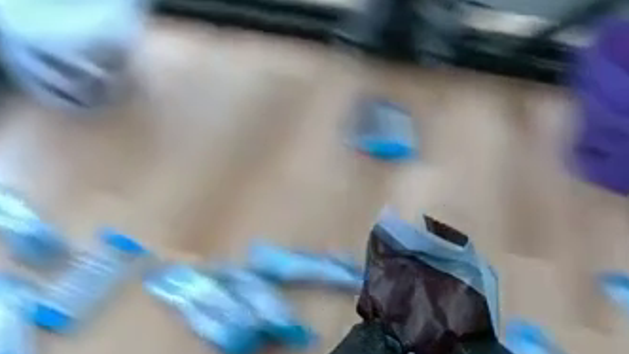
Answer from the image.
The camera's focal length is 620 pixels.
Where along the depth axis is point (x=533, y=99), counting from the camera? 27.8 inches.
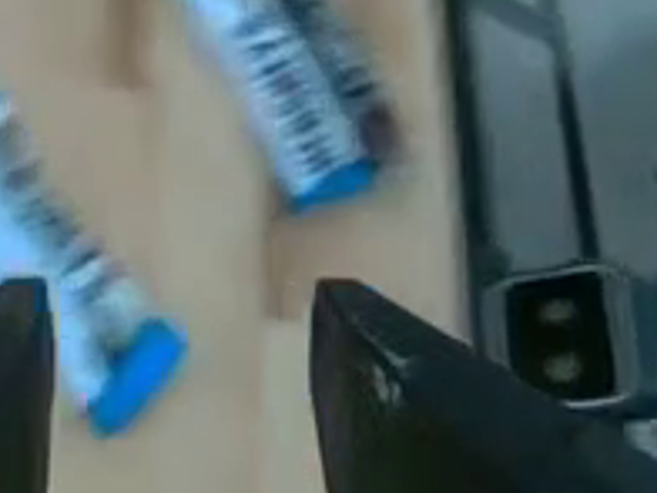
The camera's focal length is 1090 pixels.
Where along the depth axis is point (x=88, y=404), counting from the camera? 10.4 inches.
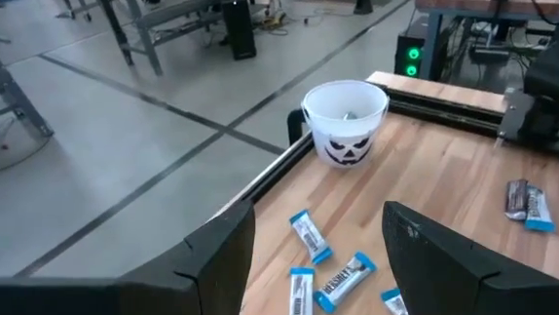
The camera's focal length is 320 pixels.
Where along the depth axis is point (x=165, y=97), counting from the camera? 115.2 inches.
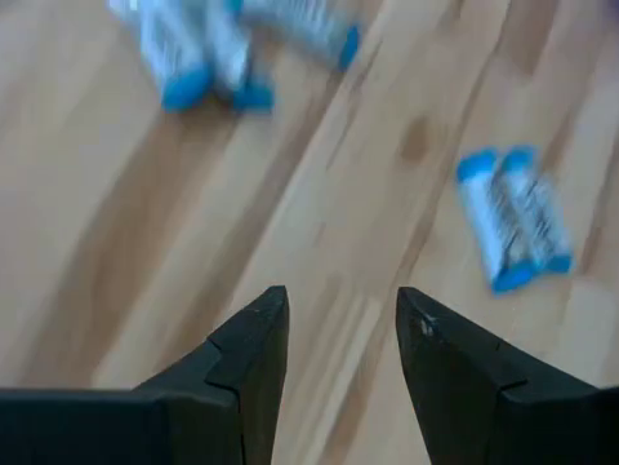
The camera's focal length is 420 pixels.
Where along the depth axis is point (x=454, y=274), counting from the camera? 11.2 inches.
